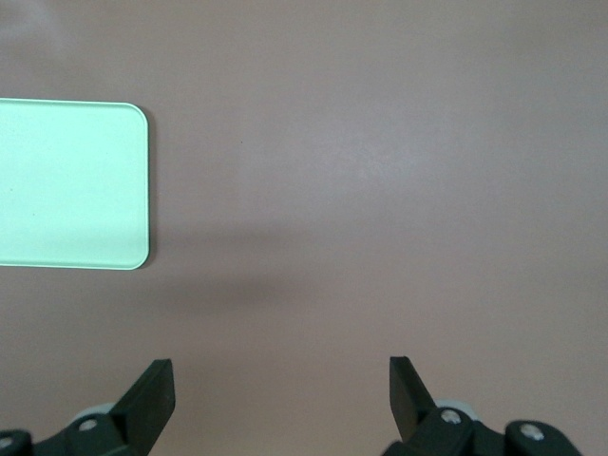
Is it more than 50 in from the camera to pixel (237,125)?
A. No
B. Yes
A.

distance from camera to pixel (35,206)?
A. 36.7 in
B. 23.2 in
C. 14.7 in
B.

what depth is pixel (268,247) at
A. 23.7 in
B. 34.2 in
A.

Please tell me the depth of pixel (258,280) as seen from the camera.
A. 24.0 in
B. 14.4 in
A.

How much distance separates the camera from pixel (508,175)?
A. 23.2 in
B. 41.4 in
A.

